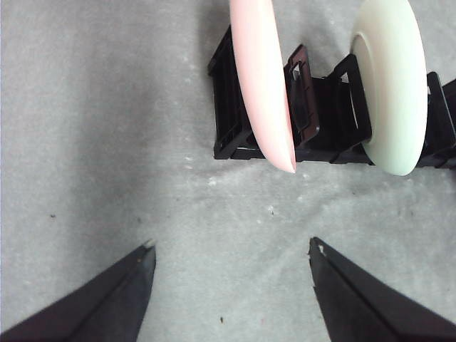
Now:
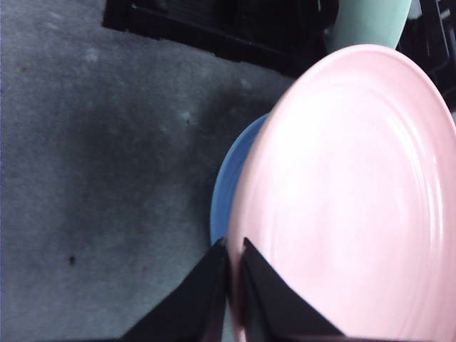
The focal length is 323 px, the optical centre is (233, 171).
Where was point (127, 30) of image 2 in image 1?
[229, 159]
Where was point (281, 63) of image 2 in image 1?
[330, 158]
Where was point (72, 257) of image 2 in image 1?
[221, 316]
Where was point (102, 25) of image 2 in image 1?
[215, 159]
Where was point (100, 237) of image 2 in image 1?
[234, 302]
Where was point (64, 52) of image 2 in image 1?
[197, 183]
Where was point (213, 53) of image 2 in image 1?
hidden
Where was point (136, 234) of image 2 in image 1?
[254, 297]
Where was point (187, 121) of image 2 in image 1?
[273, 213]
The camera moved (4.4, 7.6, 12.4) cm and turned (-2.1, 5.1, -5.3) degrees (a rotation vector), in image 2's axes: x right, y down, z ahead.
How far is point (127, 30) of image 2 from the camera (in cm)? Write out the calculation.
Same point in image 1: (229, 159)
Lens distortion: small
With the camera's turn undone = (229, 159) rotated by (2.1, -5.1, 5.3) degrees = (202, 145)
Parallax in y = 145 − 30 = 115 px
Pixels from centre = 145 − 171 = -26 px
Depth = (focal length × move down − pixels from centre × move ahead) ÷ parallax = (323 × 7.6 − (-26) × 12.4) ÷ 115 = (2454.8 − (-322.4)) ÷ 115 = 2777.2 ÷ 115 = 24.1 cm
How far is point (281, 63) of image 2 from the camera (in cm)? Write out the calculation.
Same point in image 1: (330, 158)
Lens distortion: small
With the camera's turn undone = (330, 158) rotated by (2.1, -5.1, 5.3) degrees = (301, 154)
Parallax in y = 154 − 63 = 91 px
Pixels from centre = 154 − 171 = -17 px
Depth = (focal length × move down − pixels from centre × move ahead) ÷ parallax = (323 × 7.6 − (-17) × 12.4) ÷ 91 = (2454.8 − (-210.8)) ÷ 91 = 2665.6 ÷ 91 = 29.3 cm
